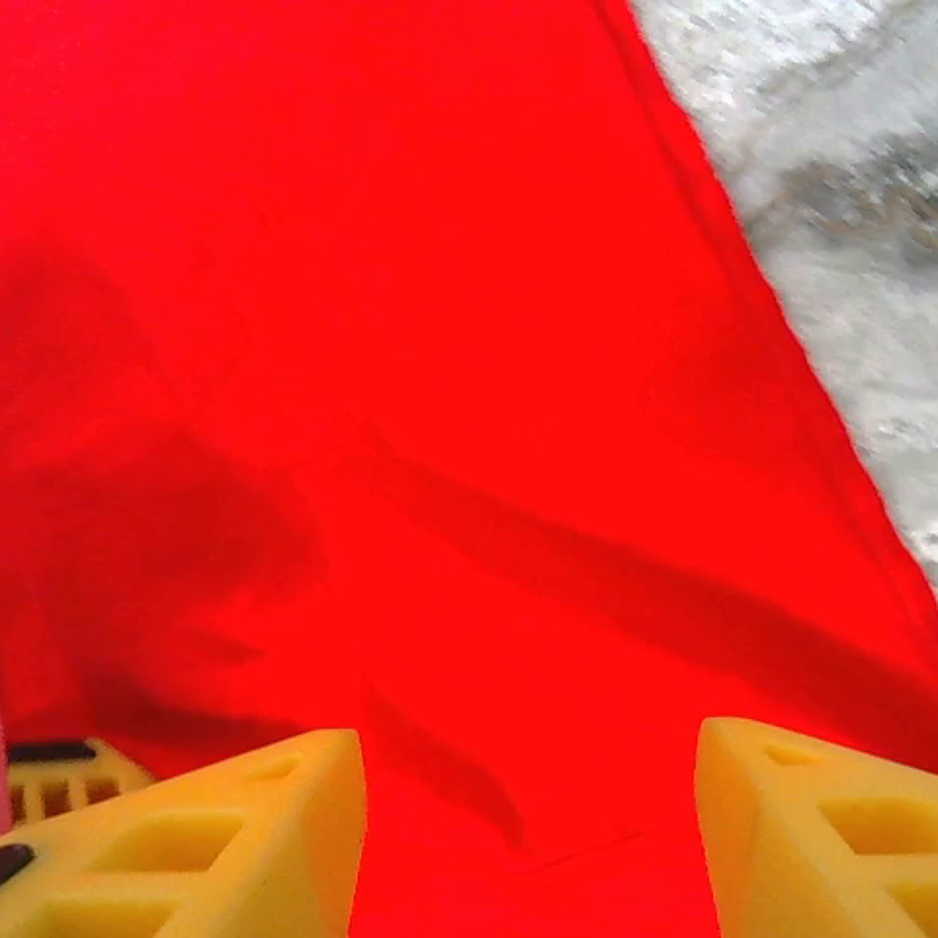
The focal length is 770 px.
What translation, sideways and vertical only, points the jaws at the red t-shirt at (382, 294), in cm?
left by 4.3; up by 2.1
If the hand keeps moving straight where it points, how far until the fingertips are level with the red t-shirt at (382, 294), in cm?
16.4
